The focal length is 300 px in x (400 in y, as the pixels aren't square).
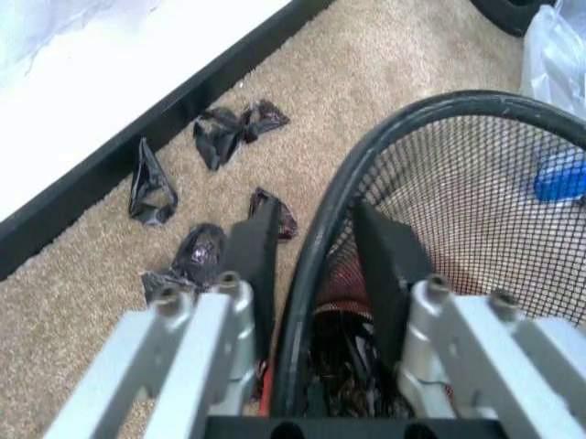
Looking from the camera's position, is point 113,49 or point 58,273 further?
point 58,273

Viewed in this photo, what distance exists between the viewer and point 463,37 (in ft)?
1.90

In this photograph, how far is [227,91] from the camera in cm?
41.2

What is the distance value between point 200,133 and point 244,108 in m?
0.07

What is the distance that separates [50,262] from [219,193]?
0.600 ft

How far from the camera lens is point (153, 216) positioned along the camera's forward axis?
342mm

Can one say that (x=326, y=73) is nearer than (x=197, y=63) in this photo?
No

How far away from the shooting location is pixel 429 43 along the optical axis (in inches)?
21.64

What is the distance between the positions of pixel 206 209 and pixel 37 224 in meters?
0.16

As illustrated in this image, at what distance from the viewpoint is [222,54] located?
368mm

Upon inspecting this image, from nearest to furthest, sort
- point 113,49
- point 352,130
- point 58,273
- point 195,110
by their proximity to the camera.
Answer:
point 113,49
point 58,273
point 195,110
point 352,130

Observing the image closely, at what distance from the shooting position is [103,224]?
326 mm

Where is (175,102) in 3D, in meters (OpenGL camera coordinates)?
(-0.136, 0.103, -0.342)

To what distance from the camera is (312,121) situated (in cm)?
43.8

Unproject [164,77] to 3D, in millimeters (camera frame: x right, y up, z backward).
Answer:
(-137, 116, -314)

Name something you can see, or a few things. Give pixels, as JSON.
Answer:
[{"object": "trash bin", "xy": [439, 175]}]

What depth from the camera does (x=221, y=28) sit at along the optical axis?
0.34m

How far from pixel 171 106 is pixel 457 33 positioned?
0.55 m
